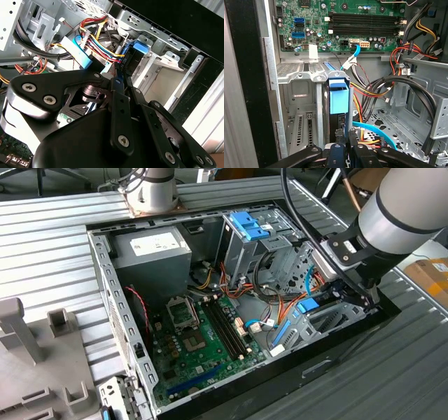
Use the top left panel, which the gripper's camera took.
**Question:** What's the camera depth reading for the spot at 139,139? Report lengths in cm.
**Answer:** about 7.8 centimeters

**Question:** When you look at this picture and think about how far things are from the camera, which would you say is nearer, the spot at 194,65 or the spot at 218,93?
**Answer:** the spot at 194,65

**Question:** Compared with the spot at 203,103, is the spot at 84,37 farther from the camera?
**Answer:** no

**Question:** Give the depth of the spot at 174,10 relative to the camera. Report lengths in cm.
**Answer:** about 13.1 centimeters

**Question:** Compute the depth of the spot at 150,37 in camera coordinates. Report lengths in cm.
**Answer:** about 15.4 centimeters

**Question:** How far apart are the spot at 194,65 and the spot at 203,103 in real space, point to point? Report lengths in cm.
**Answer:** about 23.7 centimeters

